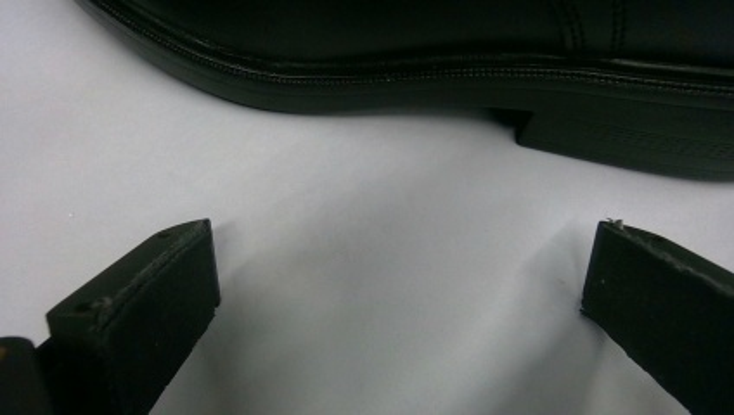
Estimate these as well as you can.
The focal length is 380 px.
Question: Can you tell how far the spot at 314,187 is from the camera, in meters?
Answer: Depth: 0.123 meters.

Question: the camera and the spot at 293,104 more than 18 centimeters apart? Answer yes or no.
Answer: No.

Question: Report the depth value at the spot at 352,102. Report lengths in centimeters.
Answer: Approximately 12.4 centimeters.

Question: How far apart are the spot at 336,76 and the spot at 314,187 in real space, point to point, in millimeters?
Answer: They're about 36 millimeters apart.

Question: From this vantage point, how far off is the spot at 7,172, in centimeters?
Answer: It's about 12.6 centimeters away.

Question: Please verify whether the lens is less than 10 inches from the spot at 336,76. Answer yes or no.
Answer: Yes.

